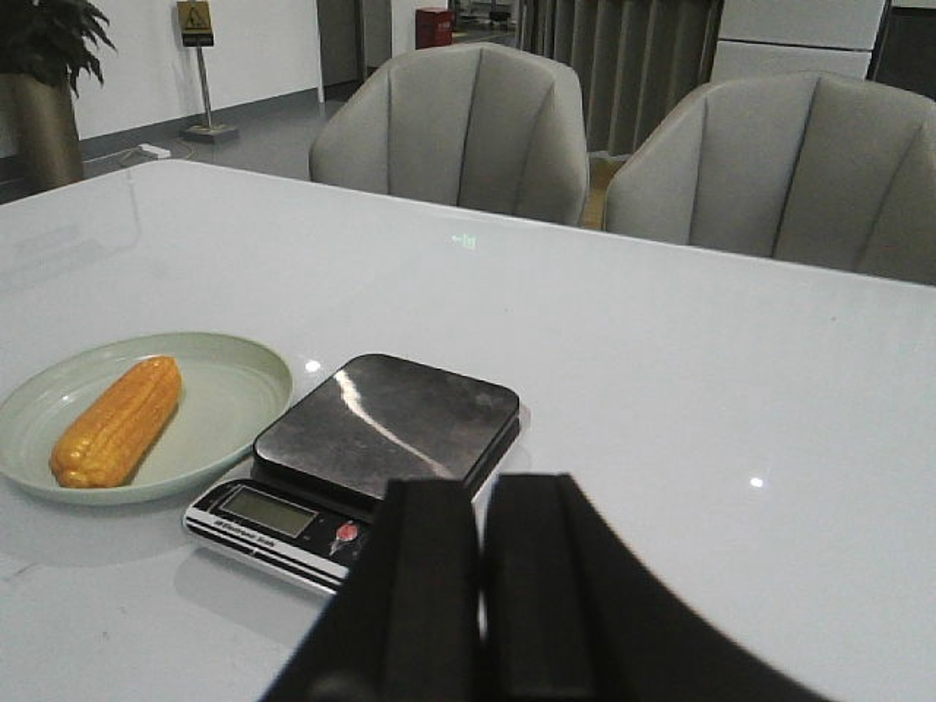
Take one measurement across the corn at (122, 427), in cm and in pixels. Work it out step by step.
Physical span ≈ 4.5 cm
Opposite edges: (96, 401), (146, 451)
Span in pixels = √((146 − 96)² + (451 − 401)²) = 71 px
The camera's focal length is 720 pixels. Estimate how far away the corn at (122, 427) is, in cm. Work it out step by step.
Depth = focal length × physical span / span in pixels = 720 × 4.5 / 71 = 45.6 cm
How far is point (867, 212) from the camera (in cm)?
101.7
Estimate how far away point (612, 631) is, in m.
0.073
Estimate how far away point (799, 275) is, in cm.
80.2
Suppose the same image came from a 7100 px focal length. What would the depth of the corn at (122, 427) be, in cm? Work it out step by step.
Depth = focal length × physical span / span in pixels = 7100 × 4.5 / 71 = 450.0 cm
